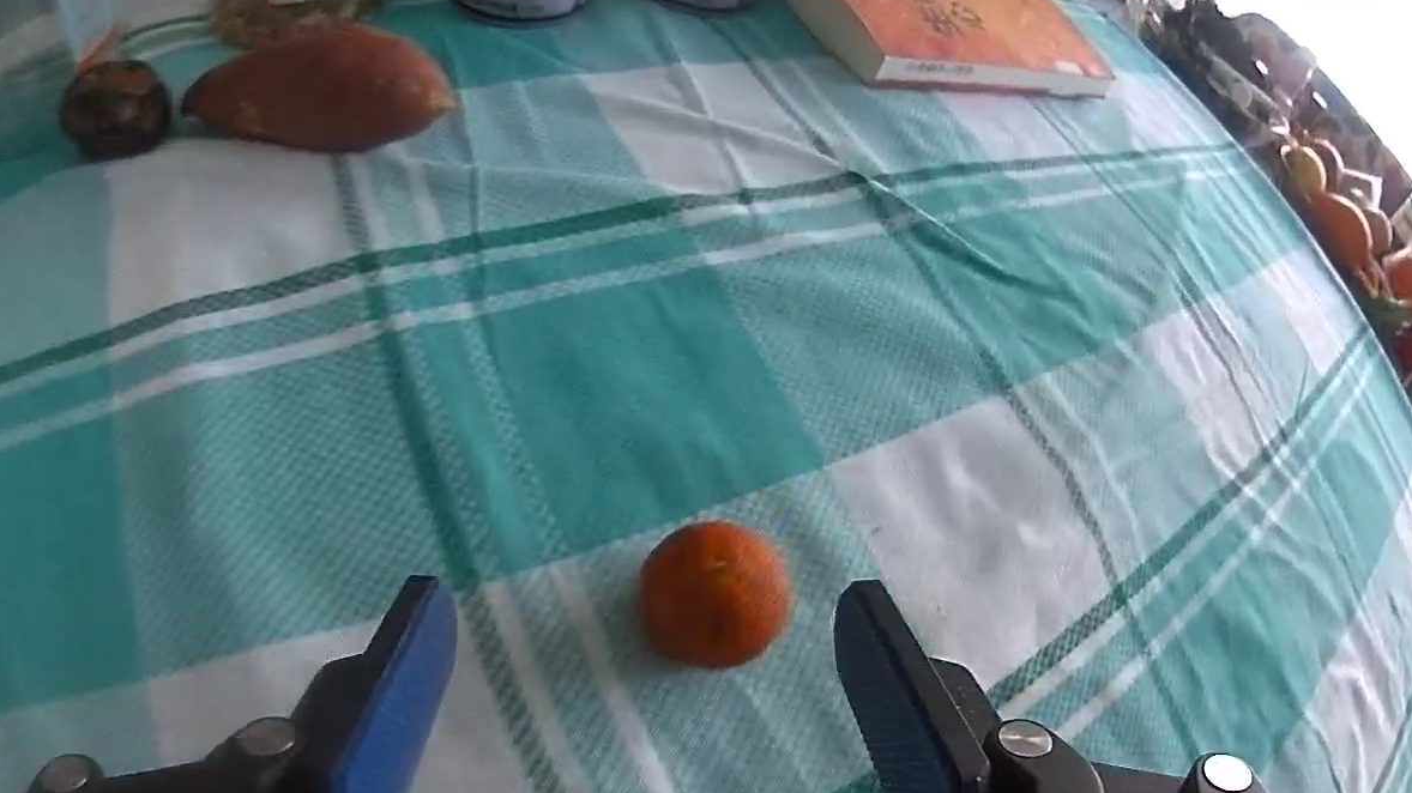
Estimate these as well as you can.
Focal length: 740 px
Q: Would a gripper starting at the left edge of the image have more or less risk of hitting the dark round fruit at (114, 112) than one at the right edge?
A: more
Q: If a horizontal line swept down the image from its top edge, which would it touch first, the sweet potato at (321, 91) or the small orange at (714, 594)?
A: the sweet potato
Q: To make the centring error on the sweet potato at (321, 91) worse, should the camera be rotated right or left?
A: right
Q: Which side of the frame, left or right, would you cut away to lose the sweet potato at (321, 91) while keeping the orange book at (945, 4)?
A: left
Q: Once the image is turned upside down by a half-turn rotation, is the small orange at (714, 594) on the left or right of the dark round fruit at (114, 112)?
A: left
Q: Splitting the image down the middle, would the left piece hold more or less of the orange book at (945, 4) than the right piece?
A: less
